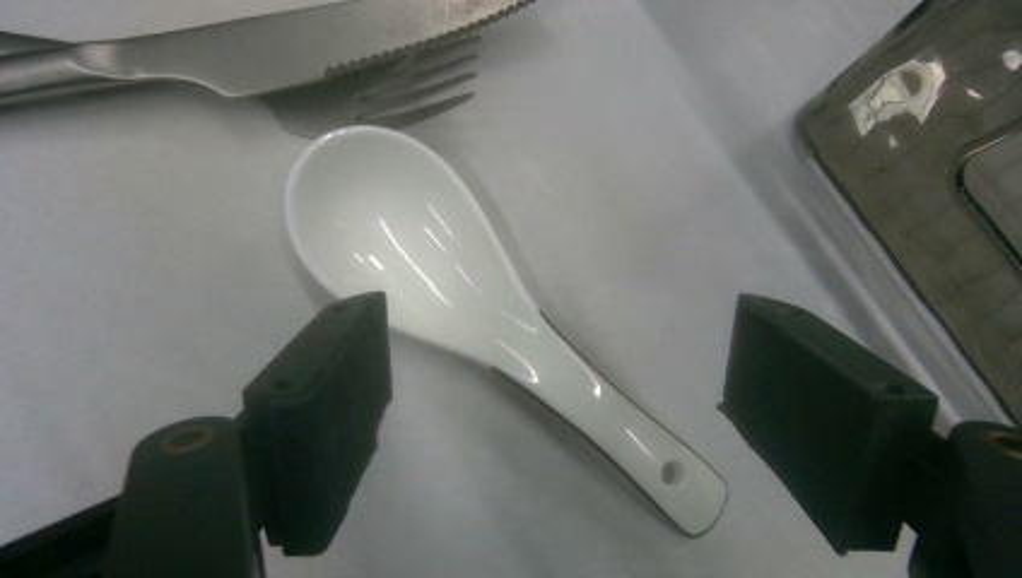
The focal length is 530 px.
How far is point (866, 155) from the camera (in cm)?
14.1
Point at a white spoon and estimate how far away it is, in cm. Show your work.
Location: (391, 234)
Endpoints: (309, 148), (694, 533)
Size in the image = √((694 - 309)² + (533 - 148)²) = 544 px
Actual size ≈ 13.2 cm
Distance from the camera = focal length · actual size / size in the image = 530 · 13.2 / 544 = 12.9 cm
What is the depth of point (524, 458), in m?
0.135
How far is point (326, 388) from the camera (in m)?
0.068
